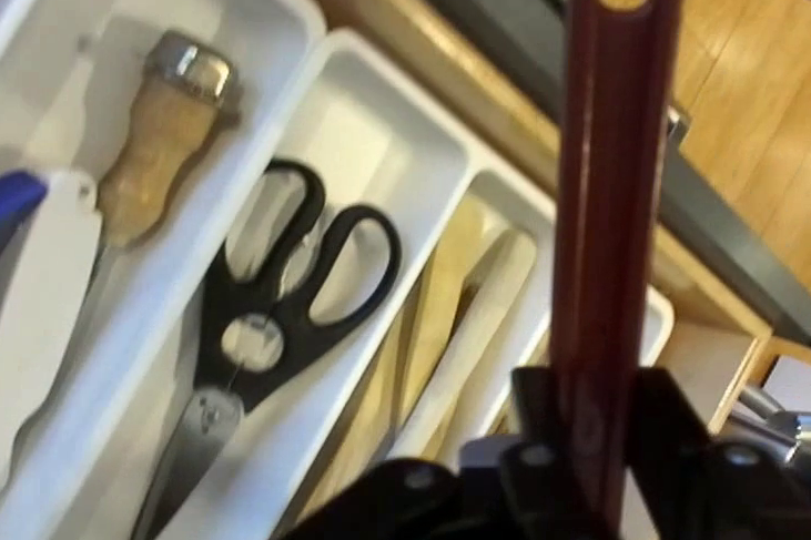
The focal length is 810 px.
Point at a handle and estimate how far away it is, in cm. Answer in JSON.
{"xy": [171, 118], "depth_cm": 31.1}
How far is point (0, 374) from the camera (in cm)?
31.5
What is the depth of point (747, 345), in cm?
47.7
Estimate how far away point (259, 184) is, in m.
0.356
